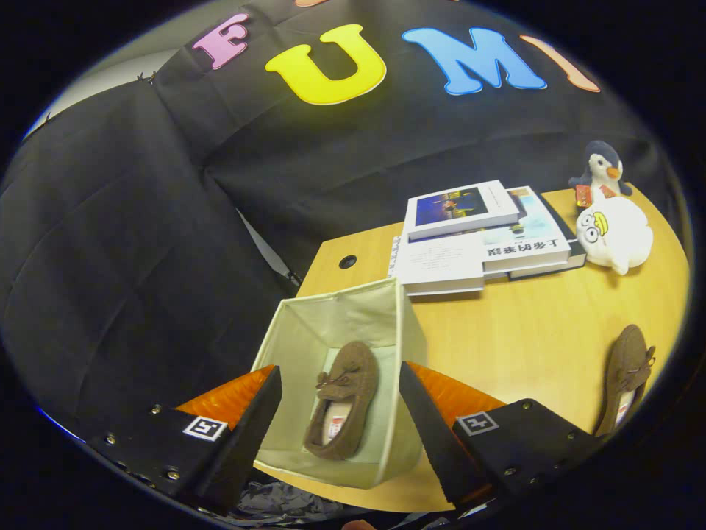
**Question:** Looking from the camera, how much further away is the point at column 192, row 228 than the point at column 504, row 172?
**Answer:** Looks like 14 cm.

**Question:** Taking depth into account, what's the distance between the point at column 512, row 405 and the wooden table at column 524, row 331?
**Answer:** 30 cm

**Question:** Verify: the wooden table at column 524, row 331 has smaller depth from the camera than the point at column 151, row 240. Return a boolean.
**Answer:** True

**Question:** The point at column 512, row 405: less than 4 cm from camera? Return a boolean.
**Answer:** False

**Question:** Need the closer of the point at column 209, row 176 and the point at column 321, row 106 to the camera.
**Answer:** The point at column 321, row 106 is nearer the lens.

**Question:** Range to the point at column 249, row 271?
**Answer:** It's 89 cm away.

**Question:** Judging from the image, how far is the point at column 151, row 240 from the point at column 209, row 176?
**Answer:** 38 cm

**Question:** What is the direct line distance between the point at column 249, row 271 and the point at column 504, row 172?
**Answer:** Around 98 cm.

